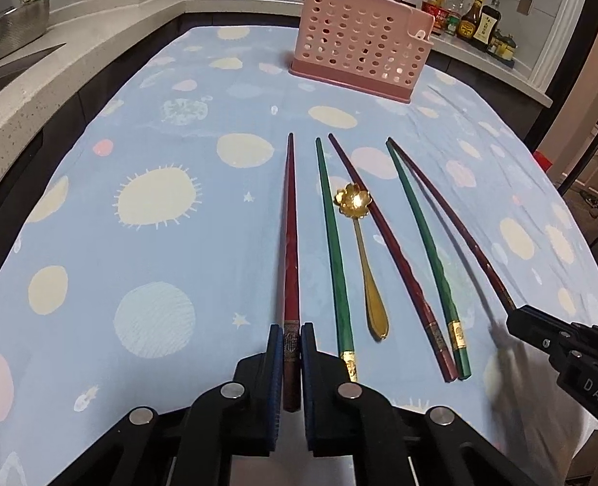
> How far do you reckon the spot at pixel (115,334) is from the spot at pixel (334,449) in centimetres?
~13.4 centimeters
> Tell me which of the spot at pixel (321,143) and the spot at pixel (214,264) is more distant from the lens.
The spot at pixel (321,143) is farther.
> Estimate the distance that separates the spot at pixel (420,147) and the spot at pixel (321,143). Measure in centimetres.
Estimated: 12.2 centimeters.
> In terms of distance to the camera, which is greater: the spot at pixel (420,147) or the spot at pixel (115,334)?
It would be the spot at pixel (420,147).
